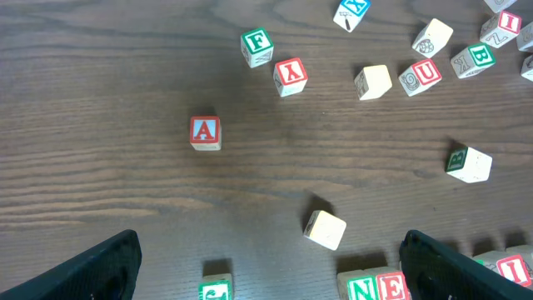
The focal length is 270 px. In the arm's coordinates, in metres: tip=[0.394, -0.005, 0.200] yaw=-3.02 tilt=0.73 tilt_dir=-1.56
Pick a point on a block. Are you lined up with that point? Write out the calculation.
Block: at (326, 226)
Going straight down, the gripper lands at: (248, 232)
Offset right in the image ~ 0.077 m
Offset up in the image ~ 0.007 m
Image right, in the arm's axes = (cos(yaw), sin(yaw)) = (cos(-3.02), sin(-3.02)) = (-0.993, -0.121)
Image up, in the arm's axes = (-sin(yaw), cos(yaw)) = (0.121, -0.993)
Move = offset right * image right + offset up * image up = 0.077 * (-0.993, -0.121) + 0.007 * (0.121, -0.993) = (-0.076, -0.016) m
New position = tip + move = (0.394, -0.005) + (-0.076, -0.016) = (0.318, -0.021) m
Length of the move = sqrt((-0.076)**2 + (-0.016)**2) = 0.078 m
Lined up (within 0.02 m)? 0.078 >= 0.02, so no
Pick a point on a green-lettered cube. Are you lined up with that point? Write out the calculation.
Green-lettered cube: at (469, 163)
Going straight down, the gripper lands at: (248, 232)
Offset right in the image ~ 0.246 m
Offset up in the image ~ 0.076 m
Image right, in the arm's axes = (cos(yaw), sin(yaw)) = (cos(-3.02), sin(-3.02)) = (-0.993, -0.121)
Image up, in the arm's axes = (-sin(yaw), cos(yaw)) = (0.121, -0.993)
Move = offset right * image right + offset up * image up = 0.246 * (-0.993, -0.121) + 0.076 * (0.121, -0.993) = (-0.235, -0.105) m
New position = tip + move = (0.394, -0.005) + (-0.235, -0.105) = (0.159, -0.110) m
Length of the move = sqrt((-0.235)**2 + (-0.105)**2) = 0.257 m
Lined up (within 0.02 m)? 0.257 >= 0.02, so no
